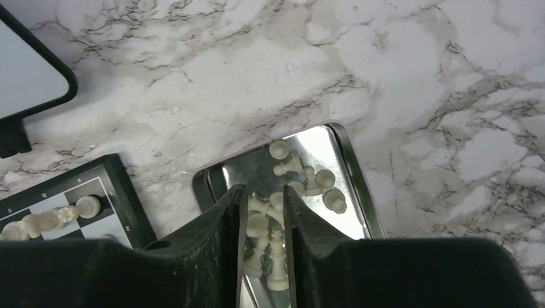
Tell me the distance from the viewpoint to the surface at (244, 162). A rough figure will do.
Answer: 238 millimetres.
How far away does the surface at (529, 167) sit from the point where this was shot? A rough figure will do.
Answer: 235 millimetres.
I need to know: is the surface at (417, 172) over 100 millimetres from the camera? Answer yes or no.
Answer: Yes.
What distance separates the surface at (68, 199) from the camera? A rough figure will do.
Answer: 225 millimetres.
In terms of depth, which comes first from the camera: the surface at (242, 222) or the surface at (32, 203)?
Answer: The surface at (242, 222).
